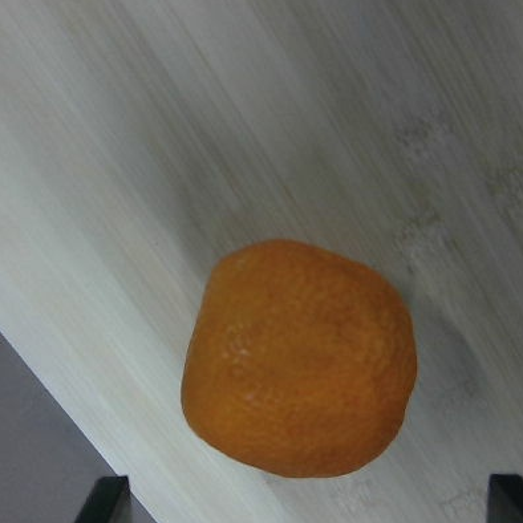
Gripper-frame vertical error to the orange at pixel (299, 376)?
2.7 centimetres up

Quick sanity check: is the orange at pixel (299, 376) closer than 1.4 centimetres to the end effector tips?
no

